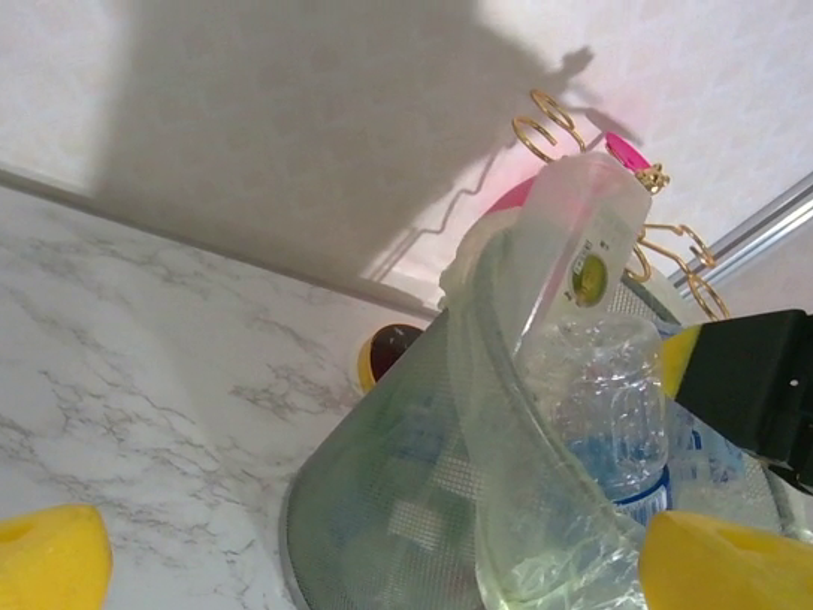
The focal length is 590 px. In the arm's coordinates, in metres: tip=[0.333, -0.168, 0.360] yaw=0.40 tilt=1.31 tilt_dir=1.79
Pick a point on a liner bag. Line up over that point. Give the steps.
Liner bag: pixel (550, 598)
Going straight down, the gripper lands: below the image
Gap right in the image ≈ 0.172 m
Gap up in the image ≈ 0.058 m
Image right, in the arm's axes = (cos(yaw), sin(yaw)) = (cos(0.40), sin(0.40)) = (0.921, 0.389)
Image up, in the arm's axes = (-sin(yaw), cos(yaw)) = (-0.389, 0.921)
Move = gap right × image right + gap up × image up = 0.172 × (0.921, 0.389) + 0.058 × (-0.389, 0.921) = (0.136, 0.120) m
Target = tip + move = (0.333, -0.168) + (0.136, 0.120) = (0.469, -0.048) m
Distance to move = √(0.136² + 0.120²) = 0.181 m
Lined up before the move (within 0.02 m)? 0.181 ≥ 0.02, so no
